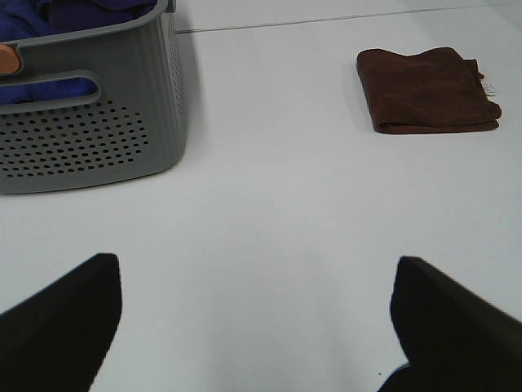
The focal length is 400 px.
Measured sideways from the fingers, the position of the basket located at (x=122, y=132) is 13.7 centimetres left.
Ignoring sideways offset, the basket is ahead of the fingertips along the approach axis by 30.8 centimetres.
